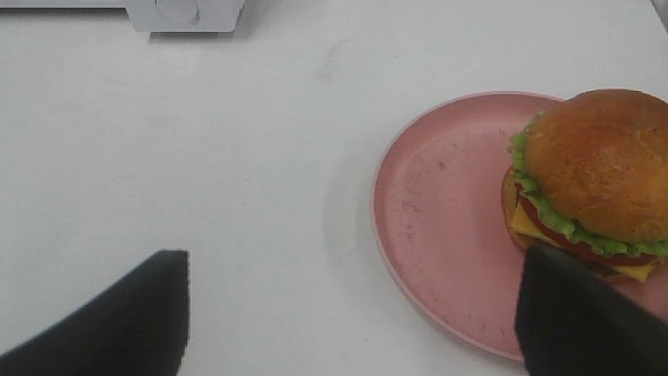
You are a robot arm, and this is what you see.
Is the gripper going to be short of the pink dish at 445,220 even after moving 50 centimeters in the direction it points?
Nope.
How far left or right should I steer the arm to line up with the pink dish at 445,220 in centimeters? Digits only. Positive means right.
+7.0
